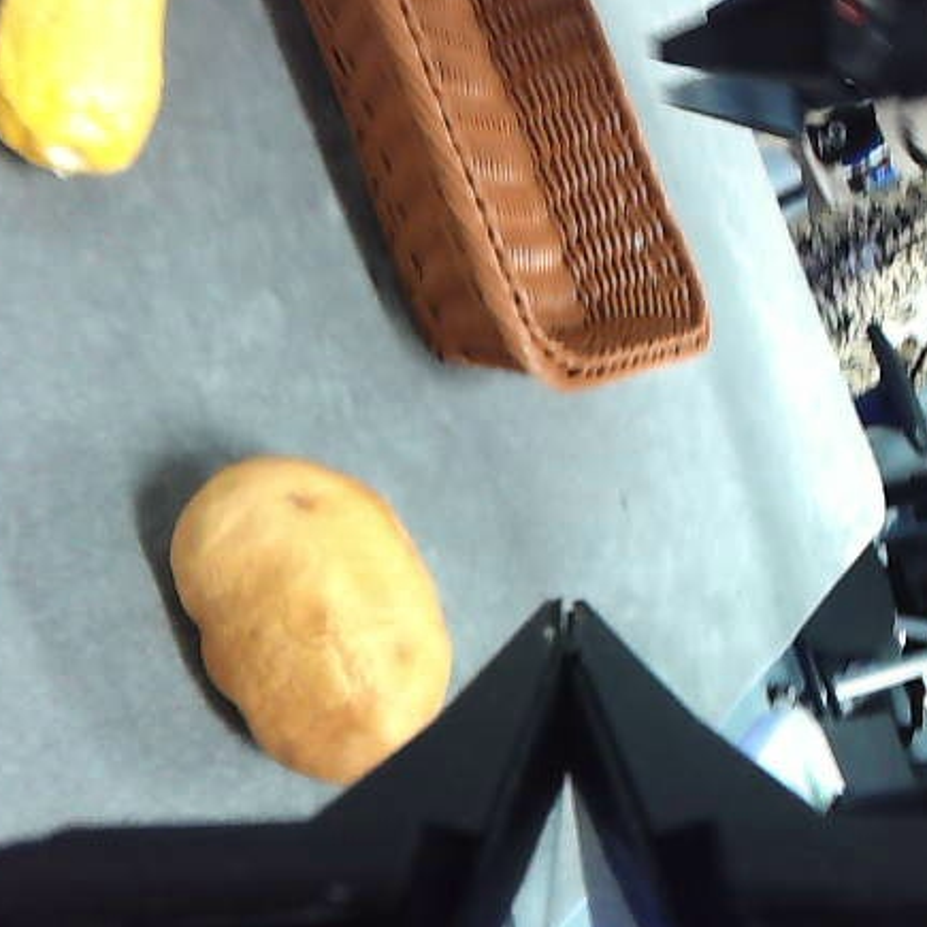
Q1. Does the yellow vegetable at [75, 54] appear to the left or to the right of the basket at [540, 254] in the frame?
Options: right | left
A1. left

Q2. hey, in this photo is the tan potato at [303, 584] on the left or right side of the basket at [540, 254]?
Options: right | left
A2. left

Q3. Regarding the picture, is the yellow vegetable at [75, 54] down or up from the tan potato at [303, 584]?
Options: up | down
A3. up

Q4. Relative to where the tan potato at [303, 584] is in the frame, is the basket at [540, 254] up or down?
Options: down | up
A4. up

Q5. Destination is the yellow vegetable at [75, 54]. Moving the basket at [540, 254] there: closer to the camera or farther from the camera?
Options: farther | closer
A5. closer

